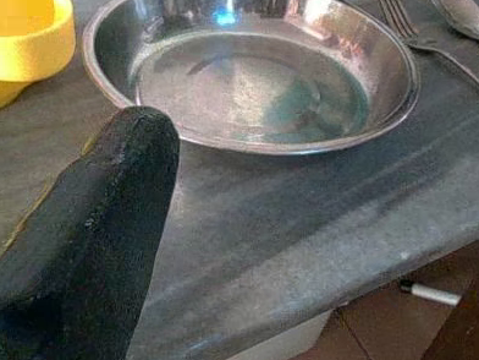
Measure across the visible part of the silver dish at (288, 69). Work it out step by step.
Physical size ≈ 15.9 cm
Endpoints: (83, 48), (416, 82)
Size in pixels = √((416 − 83)² + (82 − 48)²) = 335 px
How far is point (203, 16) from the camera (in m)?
0.28
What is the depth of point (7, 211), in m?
0.18
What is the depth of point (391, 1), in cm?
38.1
